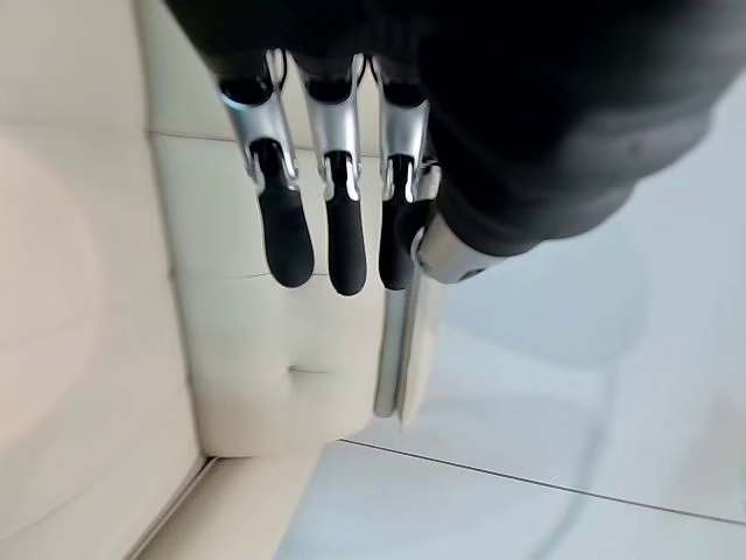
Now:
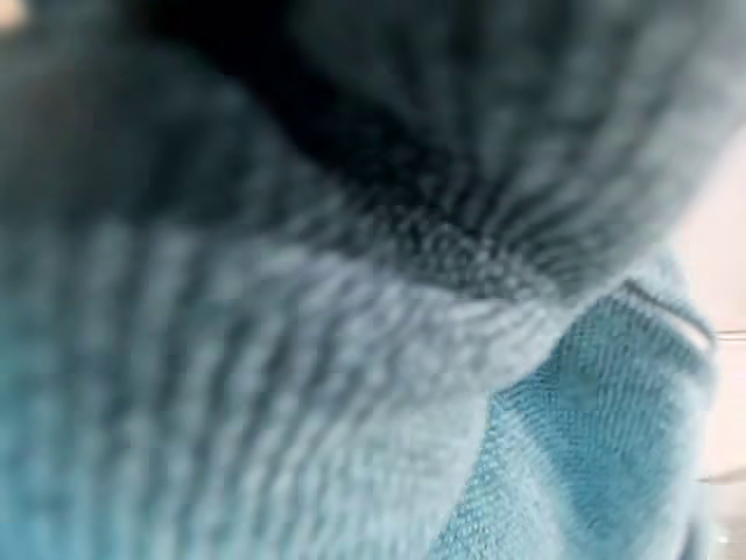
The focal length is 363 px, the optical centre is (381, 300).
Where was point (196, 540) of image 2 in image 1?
out of view
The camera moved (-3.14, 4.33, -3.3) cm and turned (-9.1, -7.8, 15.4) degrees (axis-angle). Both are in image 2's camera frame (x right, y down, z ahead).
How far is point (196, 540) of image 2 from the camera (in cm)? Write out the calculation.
Match in image 1: out of view, so can't triangulate
Estimated depth ≈ 6.4 cm
